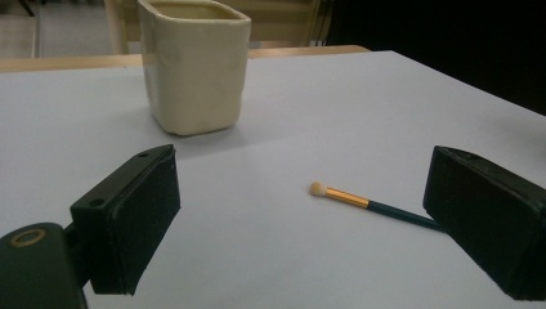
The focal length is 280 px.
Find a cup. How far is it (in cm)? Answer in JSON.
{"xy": [196, 31], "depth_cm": 21.1}
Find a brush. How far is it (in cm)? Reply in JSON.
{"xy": [320, 189], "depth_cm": 23.6}
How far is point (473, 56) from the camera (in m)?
0.959
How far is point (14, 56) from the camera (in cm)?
180.6
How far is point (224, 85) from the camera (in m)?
0.254
